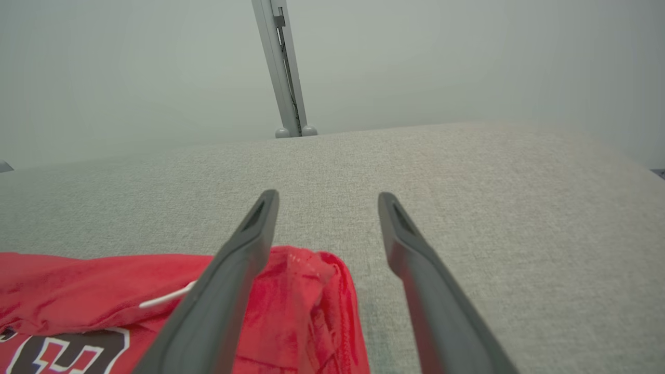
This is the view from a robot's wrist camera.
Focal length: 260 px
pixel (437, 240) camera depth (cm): 18.4
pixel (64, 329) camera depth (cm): 15.4
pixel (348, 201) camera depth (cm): 22.6
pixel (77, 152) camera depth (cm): 72.1
